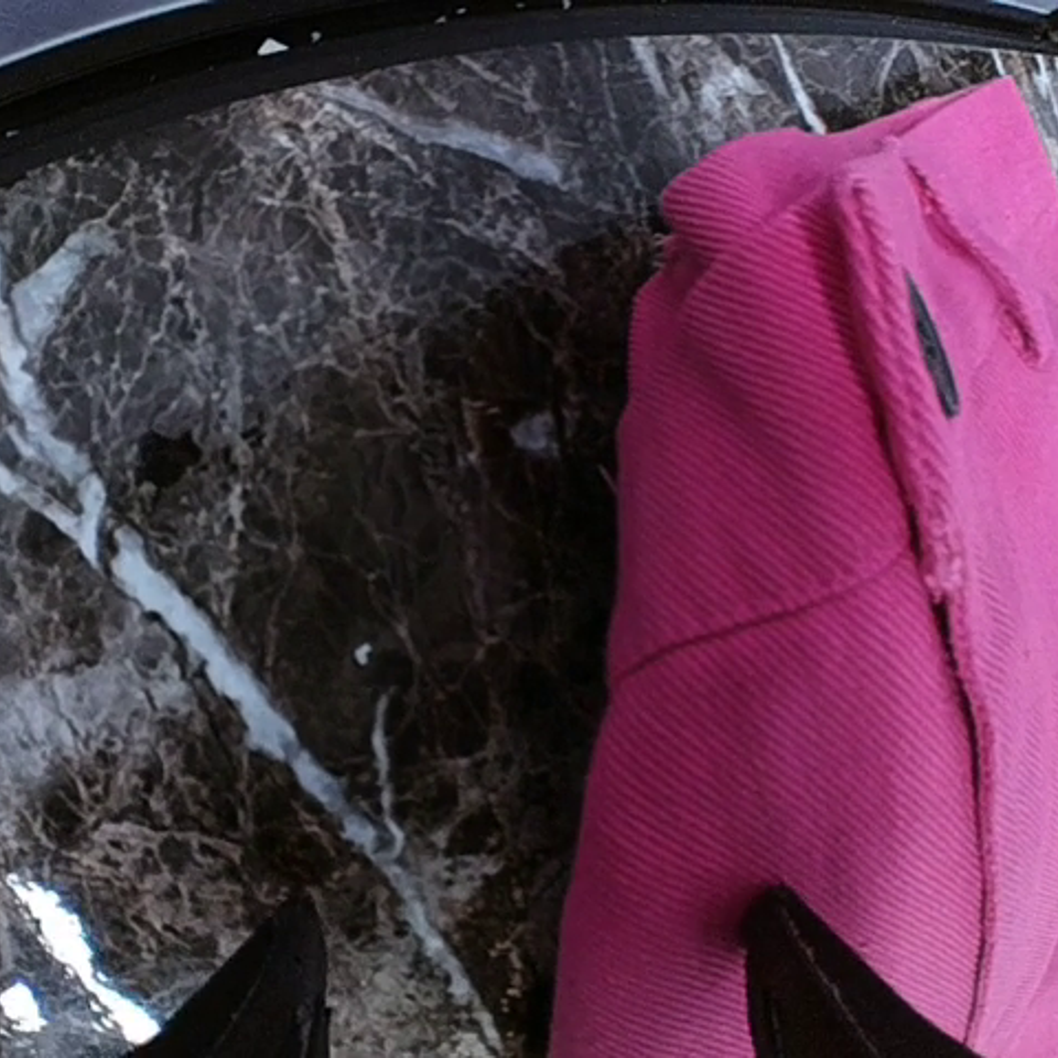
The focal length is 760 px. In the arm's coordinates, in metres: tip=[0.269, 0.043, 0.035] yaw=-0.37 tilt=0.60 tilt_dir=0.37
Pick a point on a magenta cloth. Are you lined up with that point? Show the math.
Magenta cloth: at (977, 787)
Where the gripper would land if lowered vertically: (539, 932)
Error right in the picture: about 0.047 m
Error up in the picture: about 0.020 m
Picture right, in the arm's axes = (cos(yaw), sin(yaw)) = (cos(-0.37), sin(-0.37)) = (0.932, -0.362)
Picture up, in the arm's axes = (-sin(yaw), cos(yaw)) = (0.362, 0.932)
Move = error right * picture right + error up * picture up = 0.047 * (0.932, -0.362) + 0.020 * (0.362, 0.932) = (0.051, 0.002) m
Target = tip + move = (0.269, 0.043) + (0.051, 0.002) = (0.320, 0.045) m
Distance to move = sqrt(0.051^2 + 0.002^2) = 0.051 m
Lined up (within 0.02 m)? 0.051 >= 0.02, so no
